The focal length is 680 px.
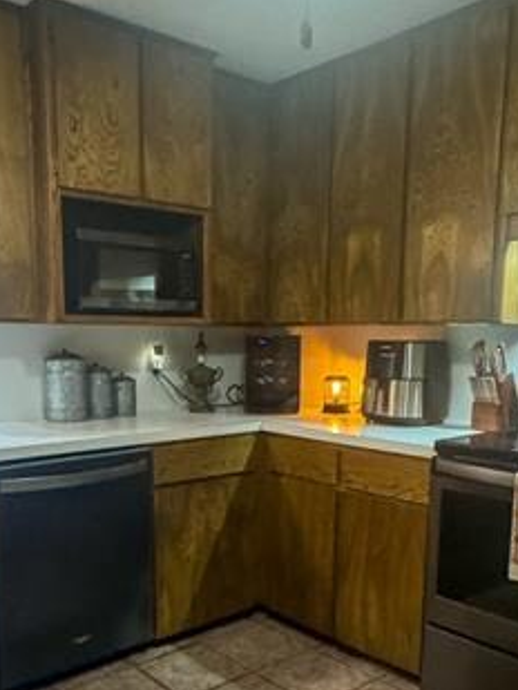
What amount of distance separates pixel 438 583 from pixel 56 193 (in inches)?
77.2

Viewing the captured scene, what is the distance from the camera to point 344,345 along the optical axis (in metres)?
3.36

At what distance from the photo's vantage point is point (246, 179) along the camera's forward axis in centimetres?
333

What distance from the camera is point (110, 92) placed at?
109 inches

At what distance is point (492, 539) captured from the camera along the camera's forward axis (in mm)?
2149

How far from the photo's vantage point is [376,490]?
2525 millimetres

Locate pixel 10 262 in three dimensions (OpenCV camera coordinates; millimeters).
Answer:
(-925, -276, 2556)

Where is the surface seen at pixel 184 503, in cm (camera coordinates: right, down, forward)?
(-31, 66, 269)

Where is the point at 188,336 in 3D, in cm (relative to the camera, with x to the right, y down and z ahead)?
(-36, -1, 344)

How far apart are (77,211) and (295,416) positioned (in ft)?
4.17

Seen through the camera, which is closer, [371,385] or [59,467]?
[59,467]

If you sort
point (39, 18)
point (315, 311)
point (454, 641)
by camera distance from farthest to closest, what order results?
point (315, 311) → point (39, 18) → point (454, 641)

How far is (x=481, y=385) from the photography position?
2.68 metres

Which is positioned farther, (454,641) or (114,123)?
(114,123)

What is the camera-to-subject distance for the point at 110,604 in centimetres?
245

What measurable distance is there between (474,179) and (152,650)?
2.18 meters

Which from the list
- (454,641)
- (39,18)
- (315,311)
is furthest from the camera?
(315,311)

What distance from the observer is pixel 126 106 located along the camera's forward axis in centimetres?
280

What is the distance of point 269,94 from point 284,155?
304mm

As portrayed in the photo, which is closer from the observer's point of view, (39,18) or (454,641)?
(454,641)

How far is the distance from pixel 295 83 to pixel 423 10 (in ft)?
2.49

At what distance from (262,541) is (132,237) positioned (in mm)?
1411

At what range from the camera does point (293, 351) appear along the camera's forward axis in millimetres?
3297
